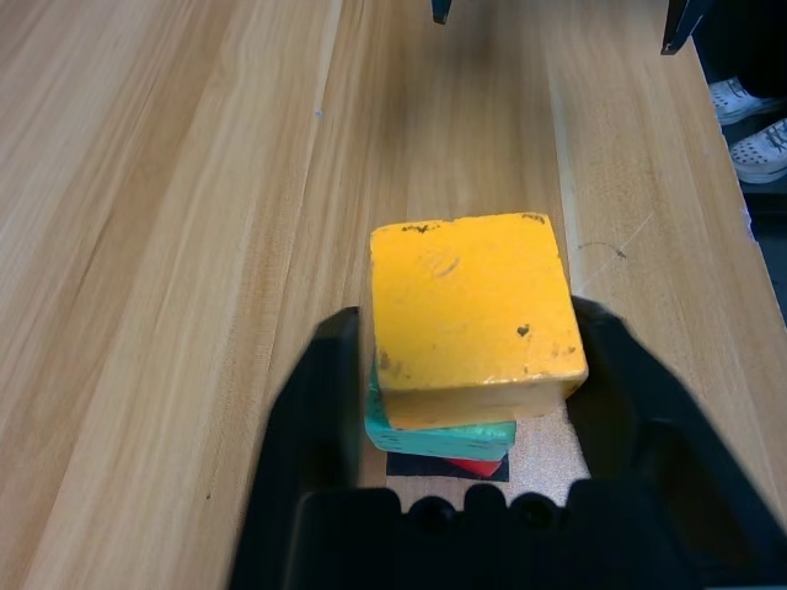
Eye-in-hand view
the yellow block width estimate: 4.1 centimetres
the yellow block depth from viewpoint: 10.1 centimetres
